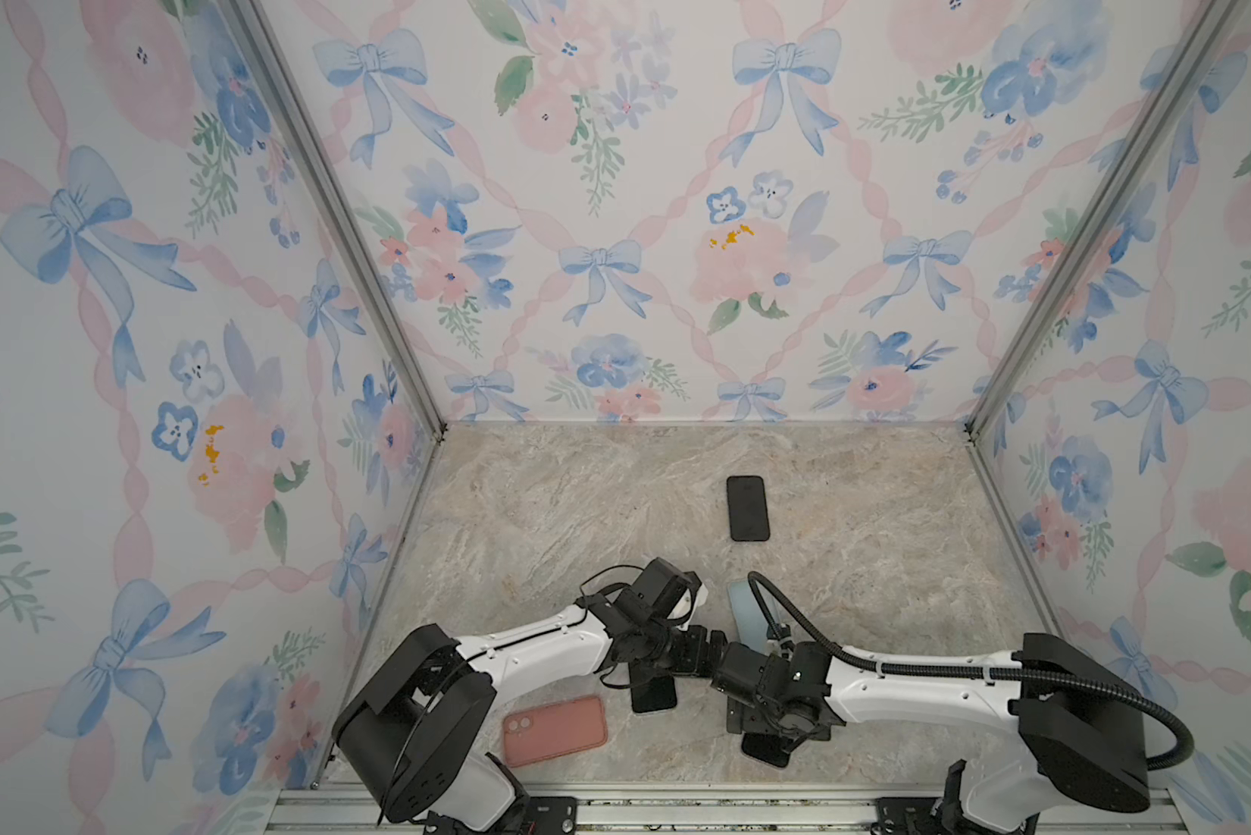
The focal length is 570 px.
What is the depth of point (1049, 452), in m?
1.04
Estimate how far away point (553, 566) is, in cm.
101.6
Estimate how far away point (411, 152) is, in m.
0.84
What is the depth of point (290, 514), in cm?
78.6
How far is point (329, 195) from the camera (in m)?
0.85
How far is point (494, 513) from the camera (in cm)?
109.1
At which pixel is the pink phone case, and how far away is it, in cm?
(573, 725), 85.4 cm
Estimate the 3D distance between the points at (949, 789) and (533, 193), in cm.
102.5
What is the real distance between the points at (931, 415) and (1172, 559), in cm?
55.2
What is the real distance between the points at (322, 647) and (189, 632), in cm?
25.7
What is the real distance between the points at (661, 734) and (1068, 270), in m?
1.01
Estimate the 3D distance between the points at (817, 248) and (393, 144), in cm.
67.8
